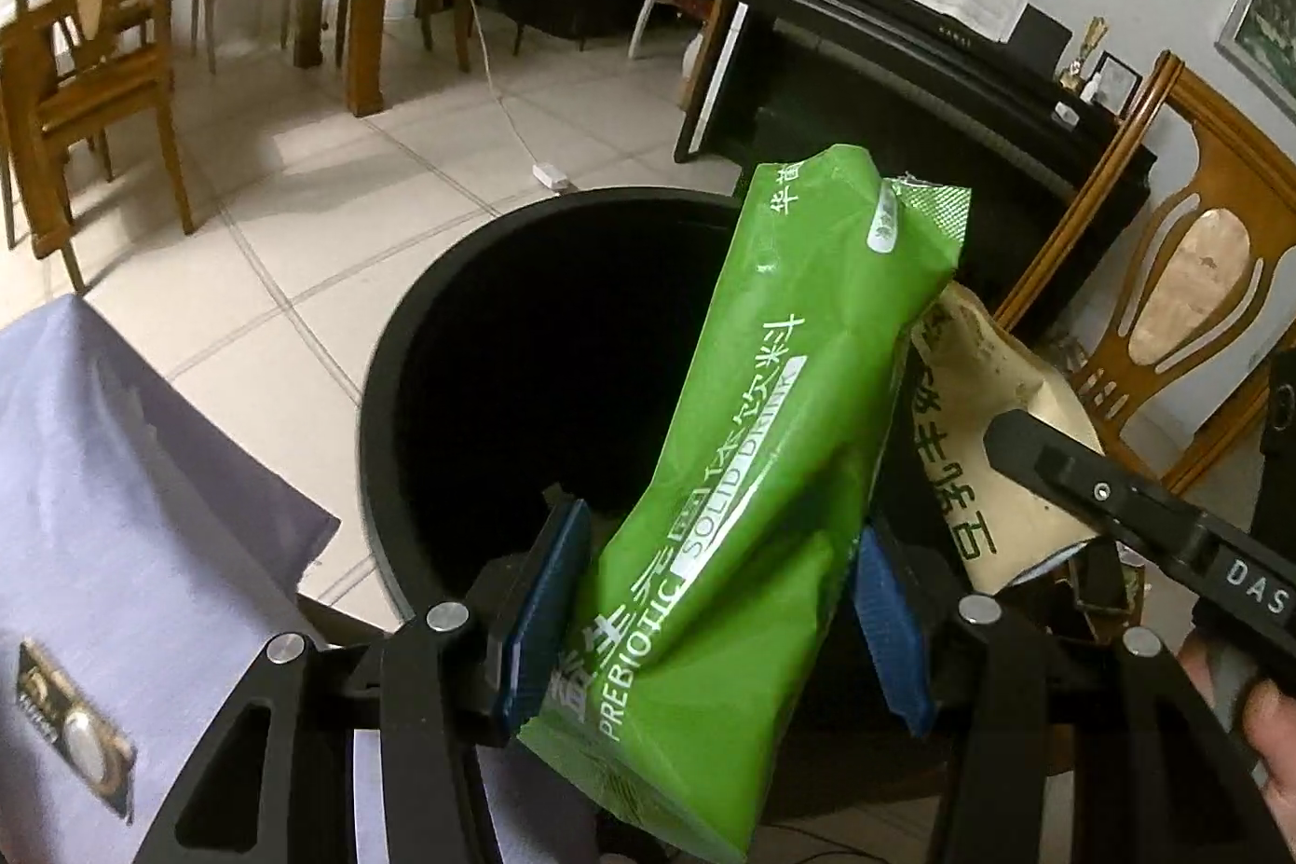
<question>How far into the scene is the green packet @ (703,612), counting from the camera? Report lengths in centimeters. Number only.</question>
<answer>8.4</answer>
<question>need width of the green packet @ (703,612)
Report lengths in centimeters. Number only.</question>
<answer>3.7</answer>
